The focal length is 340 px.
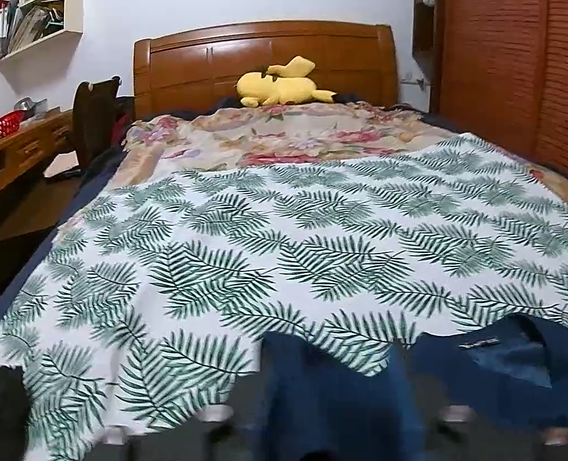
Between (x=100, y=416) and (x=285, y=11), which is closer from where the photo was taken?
(x=100, y=416)

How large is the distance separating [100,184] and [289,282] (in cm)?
82.4

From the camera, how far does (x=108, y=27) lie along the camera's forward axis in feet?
5.028

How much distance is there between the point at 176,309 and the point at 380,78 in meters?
1.820

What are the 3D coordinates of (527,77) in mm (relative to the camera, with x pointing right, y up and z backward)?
(851, 598, -934)

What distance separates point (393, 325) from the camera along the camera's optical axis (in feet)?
1.269

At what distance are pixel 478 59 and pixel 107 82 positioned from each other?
1.569 m

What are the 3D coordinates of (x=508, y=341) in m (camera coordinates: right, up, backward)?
(0.260, -0.126, -0.324)

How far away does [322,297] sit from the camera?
0.447m

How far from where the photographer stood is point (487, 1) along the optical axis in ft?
3.410

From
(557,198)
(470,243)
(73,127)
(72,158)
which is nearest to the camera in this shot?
(470,243)

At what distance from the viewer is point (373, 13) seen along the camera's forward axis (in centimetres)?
172.4

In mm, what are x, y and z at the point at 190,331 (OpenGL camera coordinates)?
(-120, -123, -407)

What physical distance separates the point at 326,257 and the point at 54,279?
0.505 m

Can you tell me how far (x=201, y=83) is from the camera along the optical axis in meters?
1.671

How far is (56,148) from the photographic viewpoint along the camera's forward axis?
4.860ft

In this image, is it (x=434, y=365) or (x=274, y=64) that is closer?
(x=434, y=365)

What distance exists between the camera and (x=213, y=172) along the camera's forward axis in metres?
0.957

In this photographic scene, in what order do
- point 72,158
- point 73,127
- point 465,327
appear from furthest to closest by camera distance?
point 72,158 → point 73,127 → point 465,327

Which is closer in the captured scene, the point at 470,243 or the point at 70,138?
the point at 470,243

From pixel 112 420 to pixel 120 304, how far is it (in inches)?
7.88

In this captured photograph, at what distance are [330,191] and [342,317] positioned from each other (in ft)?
1.361

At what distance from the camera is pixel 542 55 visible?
0.832m
